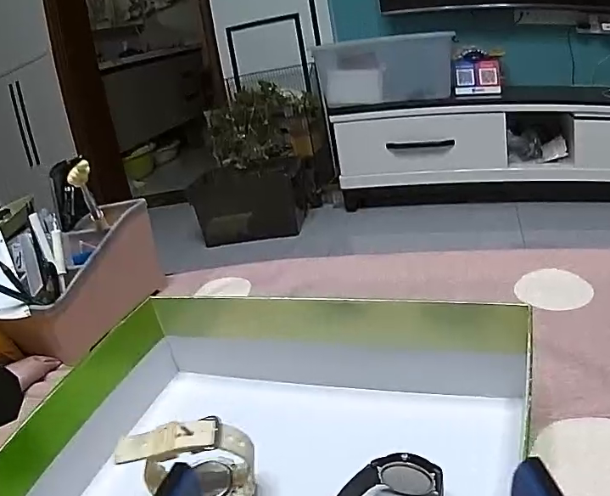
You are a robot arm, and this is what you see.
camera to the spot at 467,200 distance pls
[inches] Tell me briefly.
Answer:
From the lens, the spot at 467,200 is about 72.3 inches away.
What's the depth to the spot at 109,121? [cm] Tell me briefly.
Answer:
Seen from the camera, the spot at 109,121 lies at a depth of 273.9 centimeters.
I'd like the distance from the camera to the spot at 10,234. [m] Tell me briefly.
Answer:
Along the camera's viewing axis, the spot at 10,234 is 0.561 meters out.
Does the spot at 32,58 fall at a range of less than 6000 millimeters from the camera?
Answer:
Yes
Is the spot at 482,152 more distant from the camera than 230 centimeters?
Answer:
No
